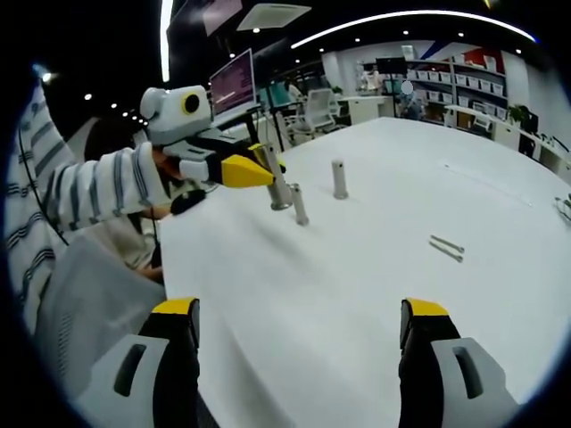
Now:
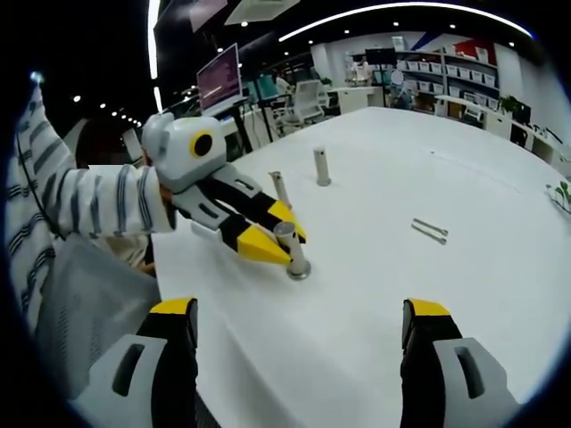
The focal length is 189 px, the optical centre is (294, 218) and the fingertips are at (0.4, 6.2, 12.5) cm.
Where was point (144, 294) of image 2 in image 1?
[150, 298]
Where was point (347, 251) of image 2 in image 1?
[364, 265]
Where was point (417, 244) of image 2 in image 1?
[433, 260]
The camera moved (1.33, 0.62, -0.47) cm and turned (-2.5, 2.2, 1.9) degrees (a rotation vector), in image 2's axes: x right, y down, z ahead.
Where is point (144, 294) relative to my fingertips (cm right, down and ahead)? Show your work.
Same point in image 1: (150, 298)
Lens distortion: too large to triangulate
Depth: about 19.6 cm
Right of the camera: about -22.0 cm
Down from the camera: about 11.3 cm
Offset = (right, down, depth) - fingertips = (-22.0, 11.3, 19.6) - (0.4, 6.2, 12.5) = (-22.4, 5.1, 7.1) cm
Between the fingers? no
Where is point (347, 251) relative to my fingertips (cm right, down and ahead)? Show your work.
Same point in image 1: (364, 265)
Lens distortion: too large to triangulate
Depth: about 20.7 cm
Right of the camera: about 6.0 cm
Down from the camera: about 3.8 cm
Offset = (right, down, depth) - fingertips = (6.0, 3.8, 20.7) - (0.4, 6.2, 12.5) = (5.6, -2.4, 8.2) cm
Between the fingers? no
